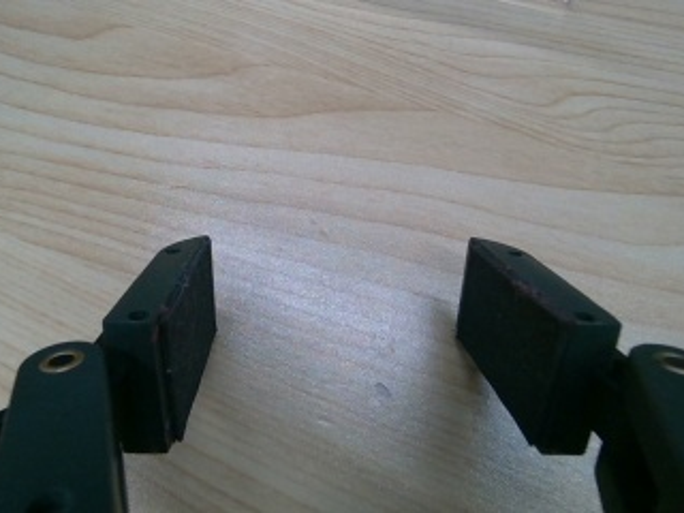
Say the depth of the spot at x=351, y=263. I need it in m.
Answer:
0.115
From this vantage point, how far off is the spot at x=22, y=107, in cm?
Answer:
13.3
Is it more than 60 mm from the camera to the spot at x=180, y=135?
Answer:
yep
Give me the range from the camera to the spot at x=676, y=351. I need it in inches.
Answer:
2.7
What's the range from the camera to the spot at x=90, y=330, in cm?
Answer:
10.2
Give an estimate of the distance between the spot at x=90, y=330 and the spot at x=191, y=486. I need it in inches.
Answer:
1.7
